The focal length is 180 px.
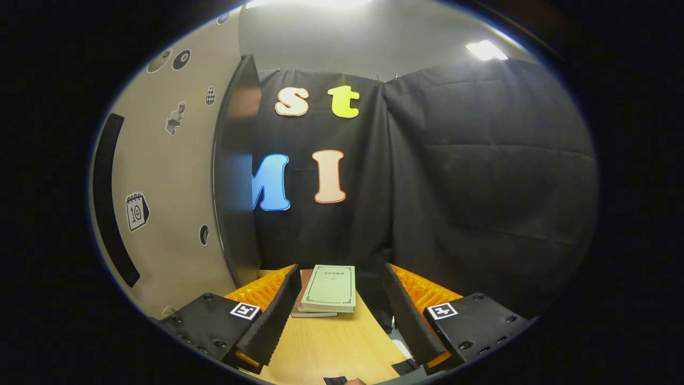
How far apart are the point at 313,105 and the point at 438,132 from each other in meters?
0.643

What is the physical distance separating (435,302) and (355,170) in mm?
795

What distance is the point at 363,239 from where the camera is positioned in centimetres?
84.8

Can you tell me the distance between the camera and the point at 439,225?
0.635 m

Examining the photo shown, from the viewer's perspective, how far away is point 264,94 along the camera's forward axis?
0.693 m

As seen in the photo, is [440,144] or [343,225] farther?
[343,225]

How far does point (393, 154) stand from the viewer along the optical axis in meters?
0.792

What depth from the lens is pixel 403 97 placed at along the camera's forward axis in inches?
28.62

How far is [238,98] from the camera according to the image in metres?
0.308

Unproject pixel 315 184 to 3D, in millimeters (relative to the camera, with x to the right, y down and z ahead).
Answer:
(-136, -64, 801)

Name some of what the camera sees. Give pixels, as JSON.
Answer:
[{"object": "long dark handle", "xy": [109, 203]}, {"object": "wooden table", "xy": [331, 347]}, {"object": "cabinet door", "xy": [171, 214]}]

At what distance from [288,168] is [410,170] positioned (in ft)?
1.863

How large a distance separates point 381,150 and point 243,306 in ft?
2.852

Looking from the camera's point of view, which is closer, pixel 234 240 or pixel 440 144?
pixel 234 240

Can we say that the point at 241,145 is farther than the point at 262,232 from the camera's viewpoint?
No

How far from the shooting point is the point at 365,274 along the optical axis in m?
0.858

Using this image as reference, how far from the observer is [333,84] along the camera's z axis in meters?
0.804

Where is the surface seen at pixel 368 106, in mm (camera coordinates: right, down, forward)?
(145, -577, 838)
